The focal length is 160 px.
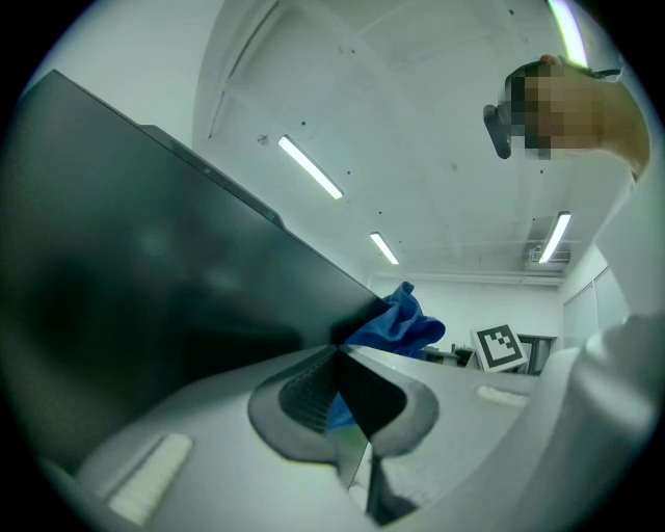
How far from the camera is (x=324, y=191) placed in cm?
291.5

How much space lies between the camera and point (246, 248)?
0.092 meters

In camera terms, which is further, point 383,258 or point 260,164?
point 383,258

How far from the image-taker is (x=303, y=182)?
9.276ft

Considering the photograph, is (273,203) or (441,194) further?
(273,203)

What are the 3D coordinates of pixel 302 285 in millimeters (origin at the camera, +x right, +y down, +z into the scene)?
(-24, 14, 118)

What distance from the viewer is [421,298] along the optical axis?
341.6cm

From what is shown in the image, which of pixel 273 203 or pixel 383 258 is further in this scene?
pixel 383 258

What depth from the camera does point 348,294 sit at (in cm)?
15.0

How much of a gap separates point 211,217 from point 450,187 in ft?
9.435

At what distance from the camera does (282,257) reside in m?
0.108

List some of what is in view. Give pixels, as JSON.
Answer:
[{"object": "dark screen", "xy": [156, 281]}, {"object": "cloth", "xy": [401, 322]}]

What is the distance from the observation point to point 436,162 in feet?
5.638

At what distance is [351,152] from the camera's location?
2090 millimetres

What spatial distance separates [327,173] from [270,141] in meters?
1.154

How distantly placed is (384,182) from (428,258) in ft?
7.332

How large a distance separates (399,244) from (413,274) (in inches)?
33.69

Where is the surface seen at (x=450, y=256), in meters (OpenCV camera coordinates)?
(2.694, -0.251, 3.156)
